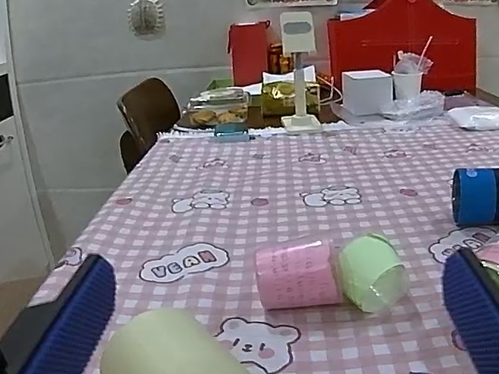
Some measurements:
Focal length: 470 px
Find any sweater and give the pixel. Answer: I don't see any sweater in this image.
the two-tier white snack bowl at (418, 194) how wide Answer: I can't answer that: there isn't a two-tier white snack bowl in the photo.
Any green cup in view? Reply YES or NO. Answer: YES
